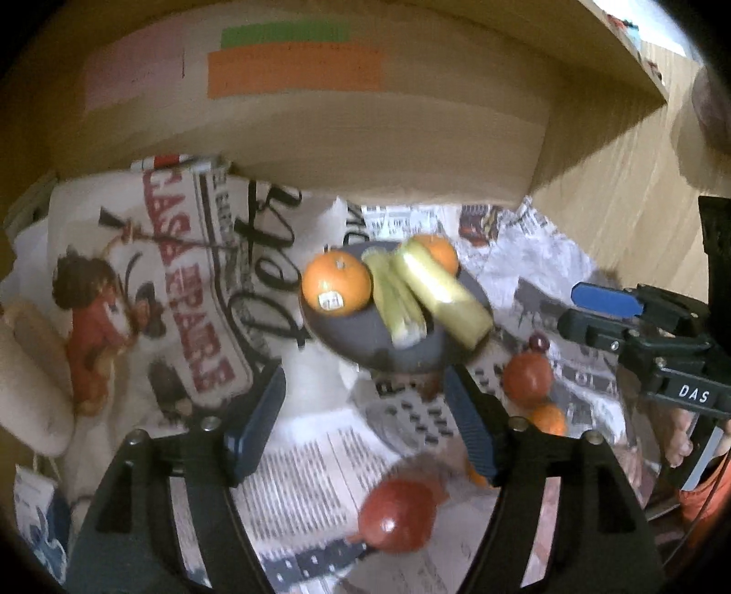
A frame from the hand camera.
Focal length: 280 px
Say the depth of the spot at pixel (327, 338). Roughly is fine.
23 cm
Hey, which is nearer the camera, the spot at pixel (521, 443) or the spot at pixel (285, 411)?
the spot at pixel (521, 443)
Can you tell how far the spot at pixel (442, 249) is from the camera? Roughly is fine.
28 cm
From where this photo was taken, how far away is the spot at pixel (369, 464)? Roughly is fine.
17 cm
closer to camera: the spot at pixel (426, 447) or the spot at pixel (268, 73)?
the spot at pixel (426, 447)
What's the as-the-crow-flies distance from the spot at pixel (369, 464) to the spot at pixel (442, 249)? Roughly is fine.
21 cm
